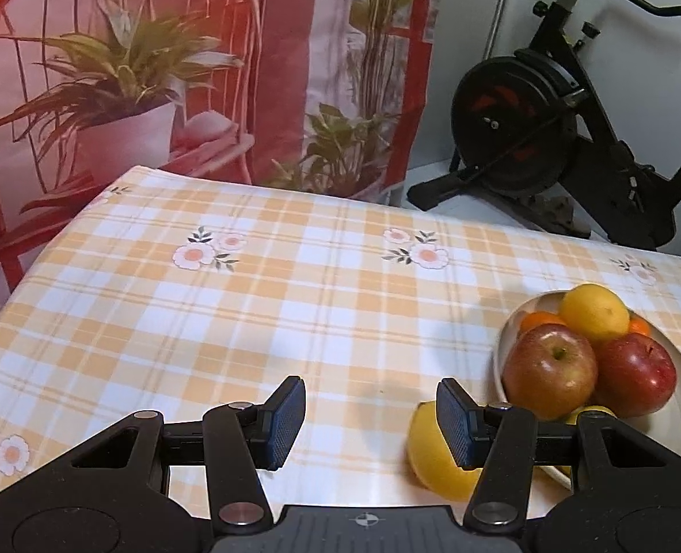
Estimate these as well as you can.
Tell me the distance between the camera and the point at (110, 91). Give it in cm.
43.0
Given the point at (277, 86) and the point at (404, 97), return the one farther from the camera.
point at (404, 97)
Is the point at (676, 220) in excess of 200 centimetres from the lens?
No
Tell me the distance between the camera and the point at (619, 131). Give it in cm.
119.3
